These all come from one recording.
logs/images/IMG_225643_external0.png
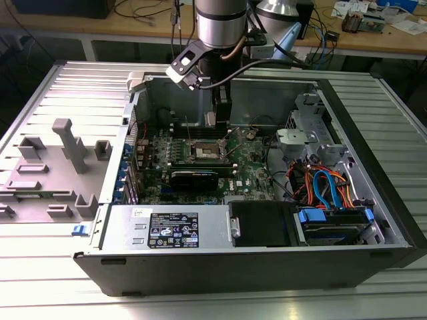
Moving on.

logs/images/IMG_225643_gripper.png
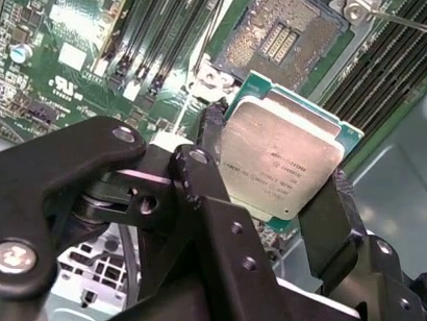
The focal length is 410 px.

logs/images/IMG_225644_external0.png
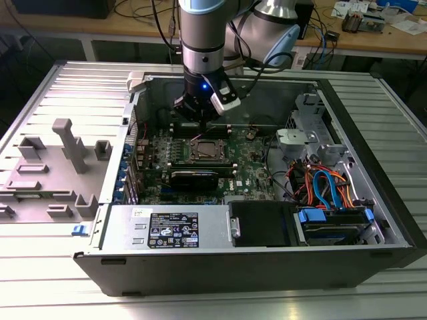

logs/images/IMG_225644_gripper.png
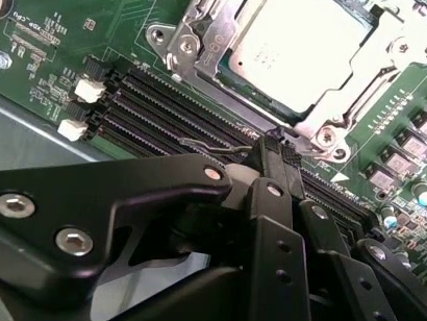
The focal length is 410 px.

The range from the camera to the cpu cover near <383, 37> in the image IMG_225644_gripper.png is 6.1 inches.
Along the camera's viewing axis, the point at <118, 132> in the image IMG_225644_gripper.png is 7.5 inches out.
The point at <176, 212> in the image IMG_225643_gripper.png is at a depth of 4.2 inches.
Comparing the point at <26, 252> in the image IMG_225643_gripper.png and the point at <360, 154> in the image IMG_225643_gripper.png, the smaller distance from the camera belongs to the point at <26, 252> in the image IMG_225643_gripper.png.
